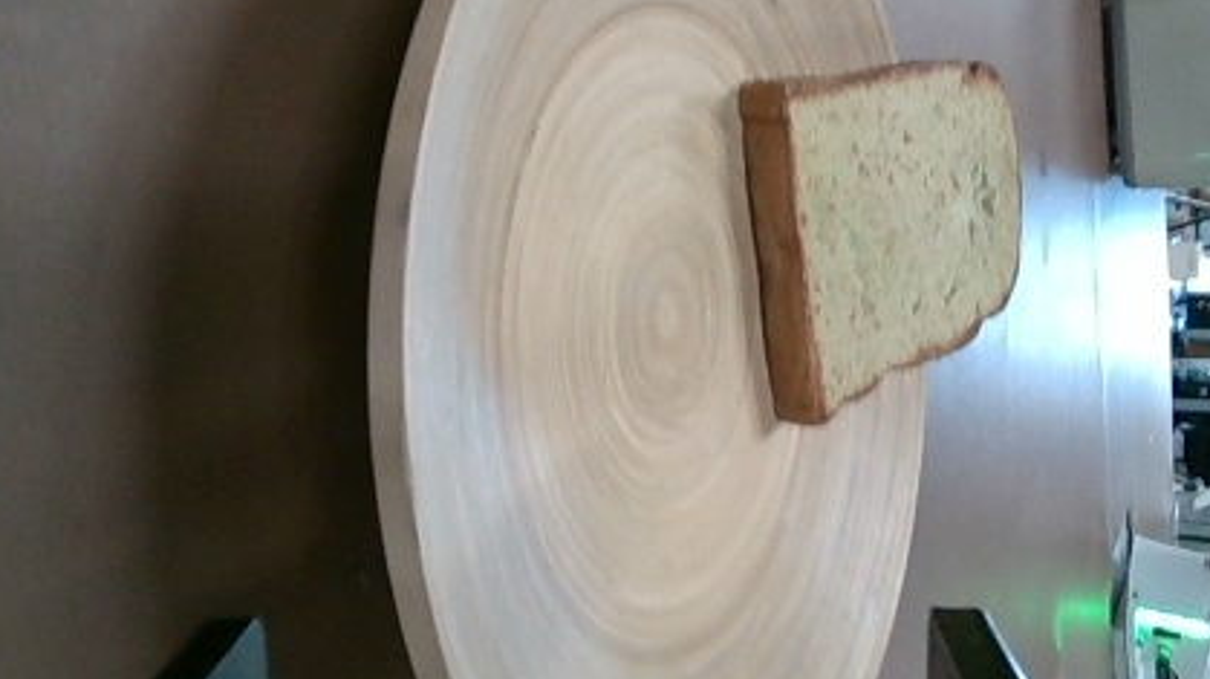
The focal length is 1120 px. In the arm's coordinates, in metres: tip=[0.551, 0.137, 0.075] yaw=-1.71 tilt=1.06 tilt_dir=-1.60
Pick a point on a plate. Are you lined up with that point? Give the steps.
Plate: at (579, 374)
Where the gripper would land if lowered straight down: (226, 560)
Error right in the image ≈ 0.101 m
Error up in the image ≈ 0.021 m
Image right, in the arm's axes = (cos(yaw), sin(yaw)) = (cos(-1.71), sin(-1.71)) = (-0.139, -0.990)
Image up, in the arm's axes = (-sin(yaw), cos(yaw)) = (0.990, -0.139)
Move = error right × image right + error up × image up = 0.101 × (-0.139, -0.990) + 0.021 × (0.990, -0.139) = (0.007, -0.103) m
Goal = tip + move = (0.551, 0.137) + (0.007, -0.103) = (0.558, 0.034) m
Length of the move = √(0.007² + (-0.103)²) = 0.103 m
Lined up (within 0.02 m)? 0.103 ≥ 0.02, so no
